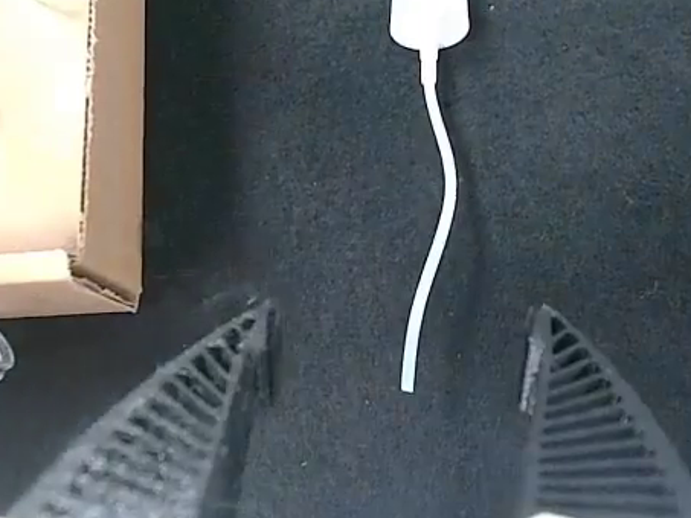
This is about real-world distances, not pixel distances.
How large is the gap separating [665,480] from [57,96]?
0.628ft

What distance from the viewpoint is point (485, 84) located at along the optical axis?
0.203 metres

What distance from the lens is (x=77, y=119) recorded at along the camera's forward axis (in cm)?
20.7

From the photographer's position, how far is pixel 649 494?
8.7 centimetres

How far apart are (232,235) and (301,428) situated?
5.8 cm

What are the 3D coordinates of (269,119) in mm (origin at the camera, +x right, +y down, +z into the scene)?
(-23, -42, 206)

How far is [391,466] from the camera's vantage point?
186 mm

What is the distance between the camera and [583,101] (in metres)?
0.201

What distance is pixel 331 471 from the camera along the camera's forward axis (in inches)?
7.33

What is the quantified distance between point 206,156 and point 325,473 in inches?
3.80

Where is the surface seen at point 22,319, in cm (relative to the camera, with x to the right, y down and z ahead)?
(-9.3, 1.7, 20.0)

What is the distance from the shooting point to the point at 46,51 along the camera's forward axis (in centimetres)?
21.2

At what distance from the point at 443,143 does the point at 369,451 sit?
8.8 cm

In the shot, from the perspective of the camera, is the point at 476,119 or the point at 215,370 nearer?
the point at 215,370

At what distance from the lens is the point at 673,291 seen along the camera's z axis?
0.189 metres

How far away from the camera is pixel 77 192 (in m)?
0.204

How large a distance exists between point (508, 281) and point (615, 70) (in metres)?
0.071

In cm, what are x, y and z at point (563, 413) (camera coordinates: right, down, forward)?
(3.2, 2.2, 10.2)

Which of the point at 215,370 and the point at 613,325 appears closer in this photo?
the point at 215,370

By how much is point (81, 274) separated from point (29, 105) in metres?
0.076
